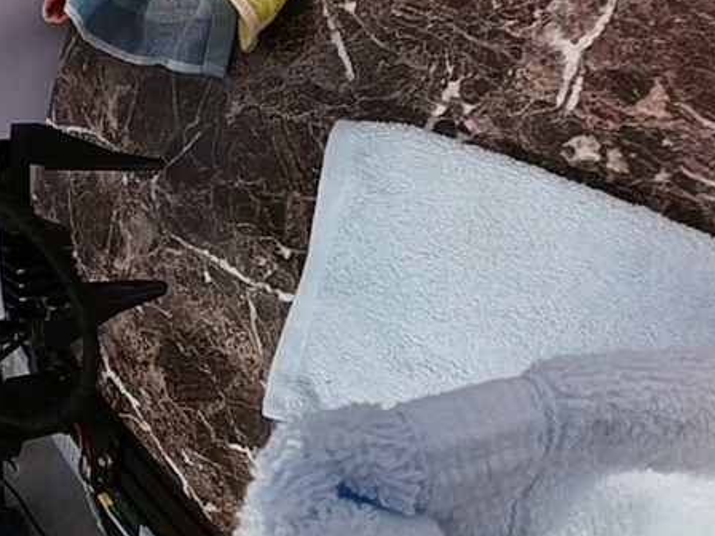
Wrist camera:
how much farther the spot at x=120, y=294 is than the spot at x=680, y=487 - 9.6 cm
depth of the spot at x=106, y=476 - 43.9 cm
depth reading for the spot at x=3, y=477 - 66.7 cm
the spot at x=246, y=152 depth beyond the spot at x=350, y=294 - 4.3 cm
range to the spot at x=592, y=286 - 20.6 cm
